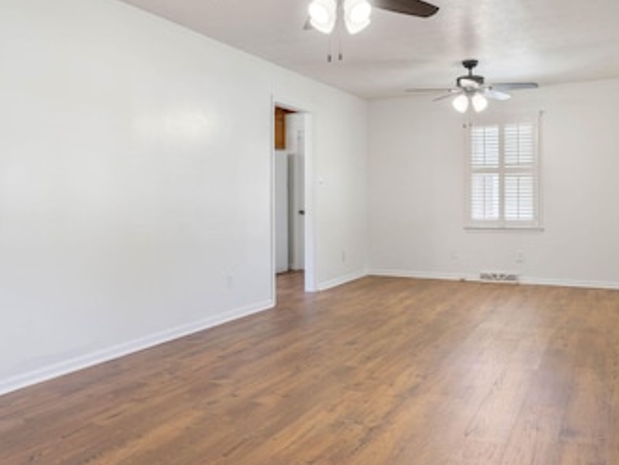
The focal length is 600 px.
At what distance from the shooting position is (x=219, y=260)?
550 centimetres

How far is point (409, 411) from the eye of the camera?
3166 millimetres

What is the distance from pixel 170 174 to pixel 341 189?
3.47 meters

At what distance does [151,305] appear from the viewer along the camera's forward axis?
4717 millimetres

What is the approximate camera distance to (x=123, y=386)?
366cm

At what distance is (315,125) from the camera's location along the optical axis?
724 centimetres

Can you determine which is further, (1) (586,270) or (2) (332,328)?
(1) (586,270)

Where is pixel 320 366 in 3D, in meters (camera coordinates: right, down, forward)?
(0.08, 0.92, 4.08)

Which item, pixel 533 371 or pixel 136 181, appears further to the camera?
pixel 136 181

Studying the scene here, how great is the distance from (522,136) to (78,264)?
5.91m

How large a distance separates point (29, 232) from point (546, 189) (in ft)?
20.5

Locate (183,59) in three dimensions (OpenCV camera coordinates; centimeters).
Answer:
(-104, -143, 505)

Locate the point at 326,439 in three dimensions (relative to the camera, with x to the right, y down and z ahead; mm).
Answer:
(82, 978, 2808)

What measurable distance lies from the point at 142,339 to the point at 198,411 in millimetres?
1551

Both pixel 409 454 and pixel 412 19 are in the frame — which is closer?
pixel 409 454

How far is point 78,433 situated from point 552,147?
6.66 m

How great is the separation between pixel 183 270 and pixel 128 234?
70 cm

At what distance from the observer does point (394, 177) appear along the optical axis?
28.4 ft

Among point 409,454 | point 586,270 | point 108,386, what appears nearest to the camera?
point 409,454

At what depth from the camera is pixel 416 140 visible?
333 inches

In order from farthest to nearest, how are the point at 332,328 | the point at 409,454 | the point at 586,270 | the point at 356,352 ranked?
the point at 586,270 > the point at 332,328 > the point at 356,352 > the point at 409,454

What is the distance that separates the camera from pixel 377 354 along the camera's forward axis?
172 inches

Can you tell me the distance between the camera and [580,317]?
5631 millimetres
